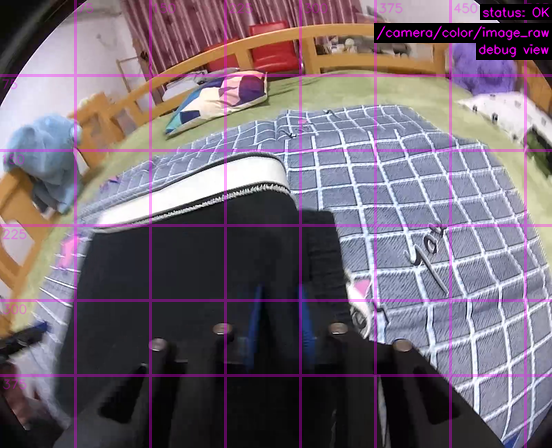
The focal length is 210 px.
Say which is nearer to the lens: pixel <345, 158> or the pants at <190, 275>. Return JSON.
{"estimate": "pants at <190, 275>"}
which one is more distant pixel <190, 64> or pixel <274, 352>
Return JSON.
{"estimate": "pixel <190, 64>"}
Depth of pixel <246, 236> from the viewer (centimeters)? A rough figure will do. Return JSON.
{"estimate_cm": 15}
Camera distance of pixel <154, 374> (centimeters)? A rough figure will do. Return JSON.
{"estimate_cm": 5}
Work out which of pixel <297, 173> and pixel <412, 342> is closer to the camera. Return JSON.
{"estimate": "pixel <412, 342>"}
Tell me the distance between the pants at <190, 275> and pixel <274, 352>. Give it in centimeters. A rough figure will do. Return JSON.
{"estimate_cm": 9}
